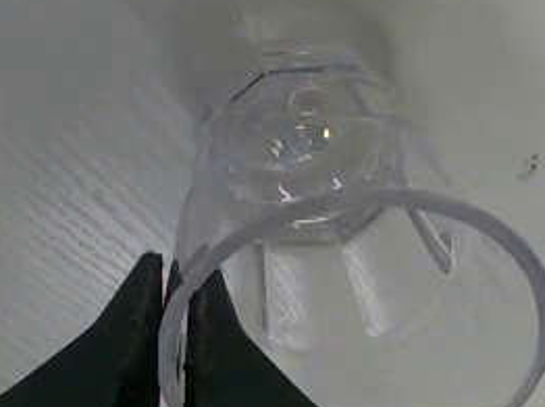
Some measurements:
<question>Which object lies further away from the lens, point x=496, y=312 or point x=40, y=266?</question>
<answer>point x=496, y=312</answer>
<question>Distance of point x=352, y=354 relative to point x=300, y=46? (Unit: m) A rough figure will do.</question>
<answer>0.10</answer>
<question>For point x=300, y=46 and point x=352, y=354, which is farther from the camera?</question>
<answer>point x=352, y=354</answer>
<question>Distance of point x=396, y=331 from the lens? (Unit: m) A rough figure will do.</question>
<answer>0.23</answer>
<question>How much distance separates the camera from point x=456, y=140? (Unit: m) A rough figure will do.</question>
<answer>0.20</answer>
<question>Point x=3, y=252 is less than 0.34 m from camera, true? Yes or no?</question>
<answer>Yes</answer>
